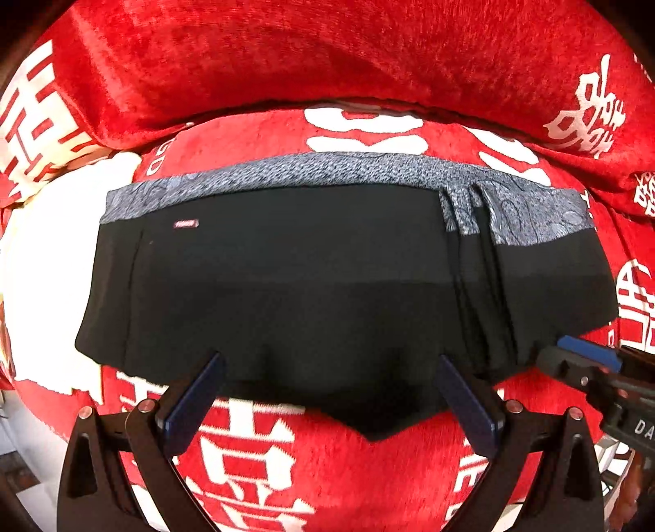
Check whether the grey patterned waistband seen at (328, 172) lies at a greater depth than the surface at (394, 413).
yes
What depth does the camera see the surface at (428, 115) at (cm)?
approximately 22.4 centimetres
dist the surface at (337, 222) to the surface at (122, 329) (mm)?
approximately 193 millimetres
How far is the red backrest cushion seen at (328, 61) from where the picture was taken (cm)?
approximately 15.9 centimetres
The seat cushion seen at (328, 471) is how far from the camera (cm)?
approximately 15.3 centimetres
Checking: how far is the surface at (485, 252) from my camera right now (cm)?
approximately 16.1 centimetres
